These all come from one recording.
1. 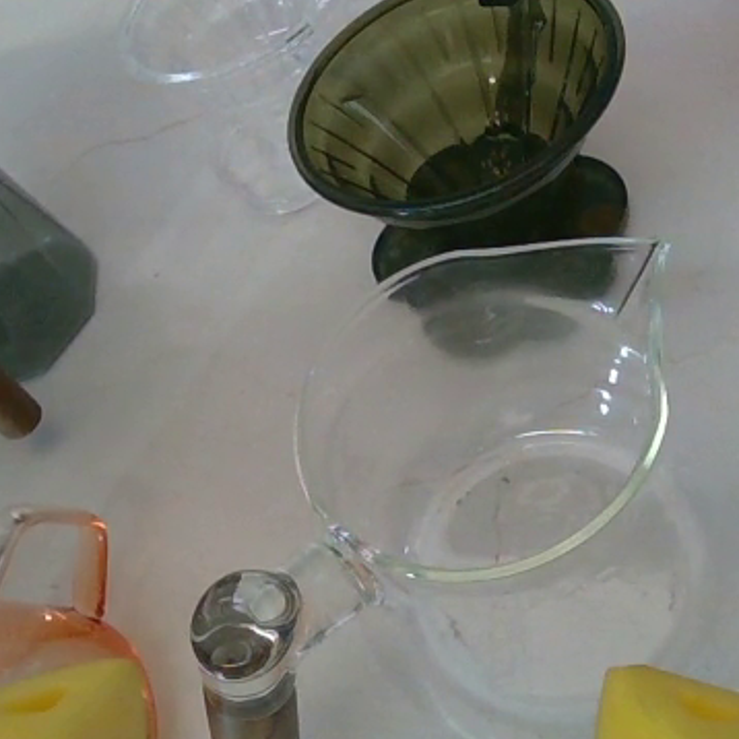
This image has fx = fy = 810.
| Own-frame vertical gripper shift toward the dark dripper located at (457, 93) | up |
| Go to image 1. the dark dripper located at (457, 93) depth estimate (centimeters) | 29 |
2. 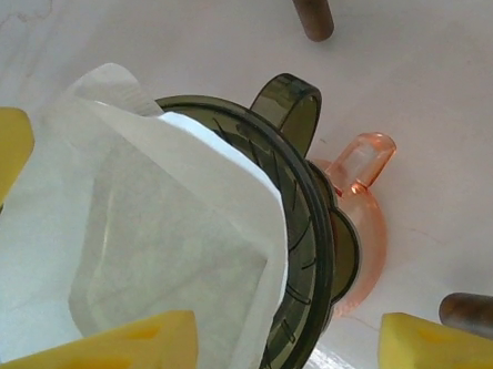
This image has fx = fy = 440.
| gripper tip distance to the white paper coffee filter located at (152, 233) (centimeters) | 6 |
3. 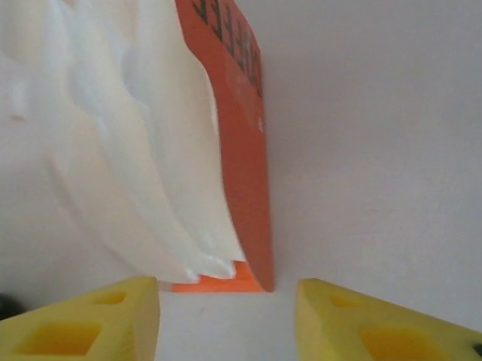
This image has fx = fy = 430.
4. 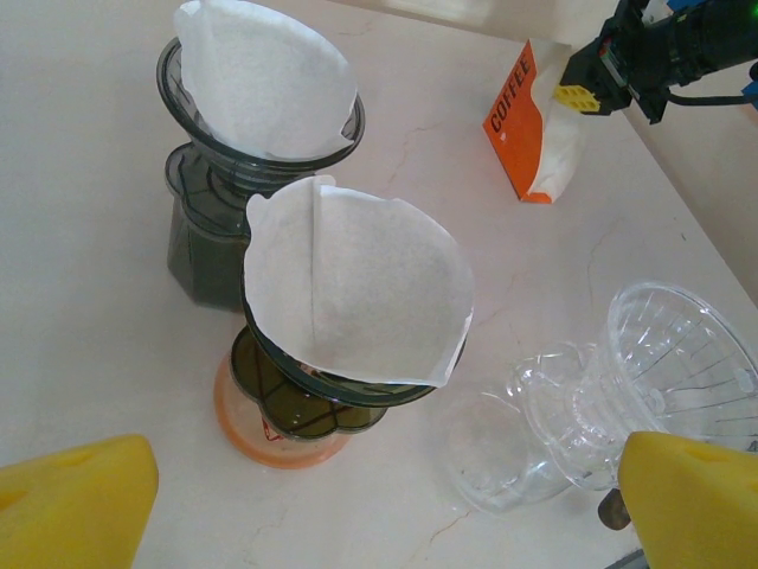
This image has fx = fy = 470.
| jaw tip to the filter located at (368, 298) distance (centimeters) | 15 |
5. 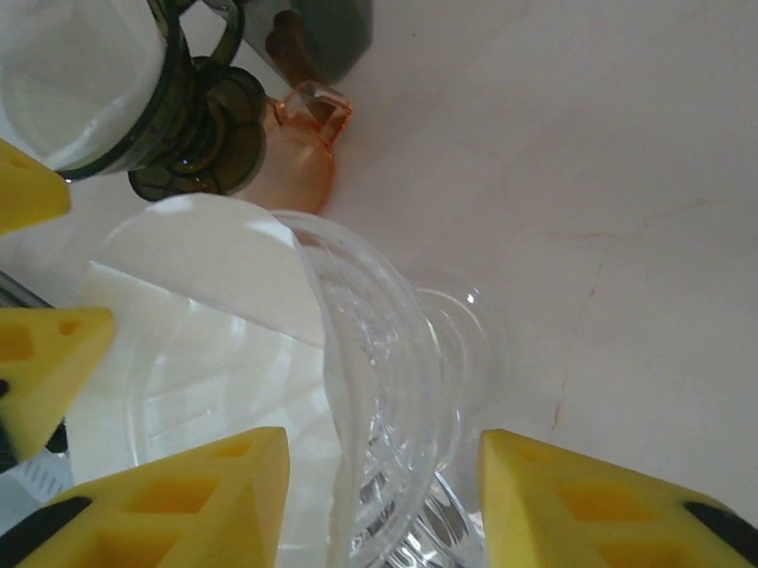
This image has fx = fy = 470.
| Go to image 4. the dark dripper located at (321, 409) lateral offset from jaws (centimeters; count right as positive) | -3 |
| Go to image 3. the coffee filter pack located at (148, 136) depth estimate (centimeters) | 14 |
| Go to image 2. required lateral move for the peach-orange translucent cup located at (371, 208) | right |
